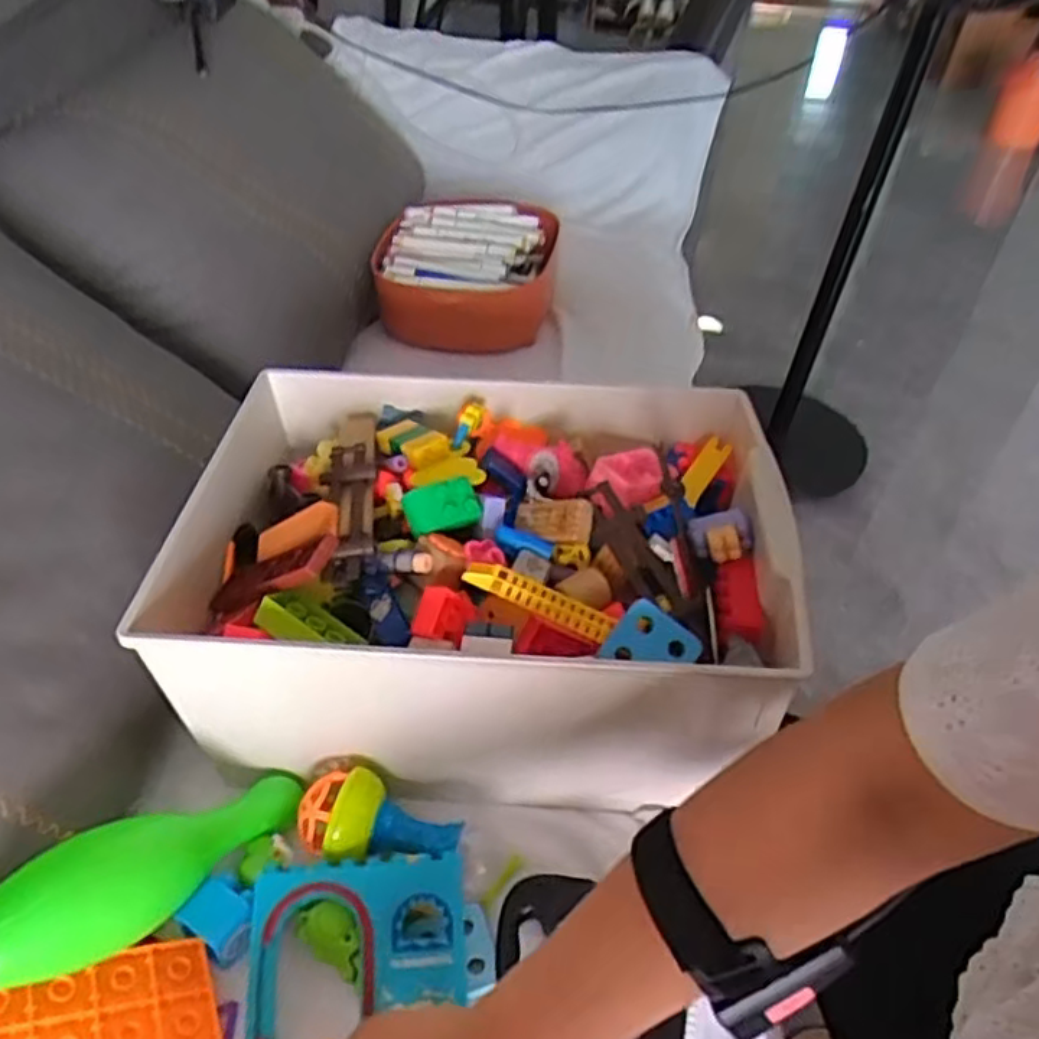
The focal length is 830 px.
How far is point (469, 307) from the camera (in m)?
1.053
